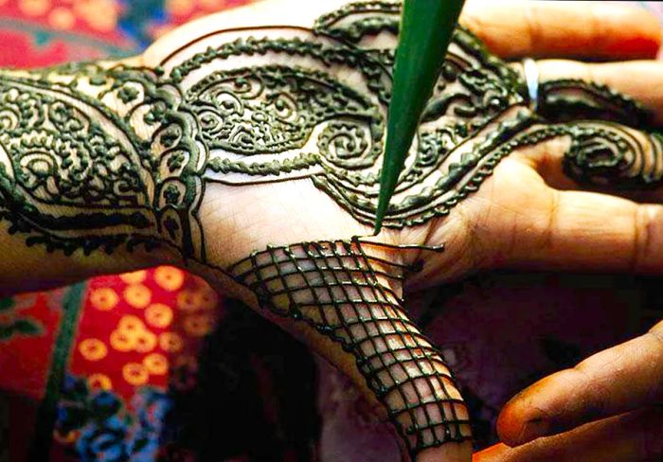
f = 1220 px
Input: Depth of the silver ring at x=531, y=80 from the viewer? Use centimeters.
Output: 41.7 cm.
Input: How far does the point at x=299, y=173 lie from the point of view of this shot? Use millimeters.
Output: 383 mm.
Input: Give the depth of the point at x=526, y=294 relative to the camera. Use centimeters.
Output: 42.6 cm.
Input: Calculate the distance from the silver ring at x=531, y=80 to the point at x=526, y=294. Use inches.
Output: 2.9 in.
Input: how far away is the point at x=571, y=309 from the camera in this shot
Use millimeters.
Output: 427 mm.
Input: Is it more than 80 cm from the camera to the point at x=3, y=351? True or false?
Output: False.
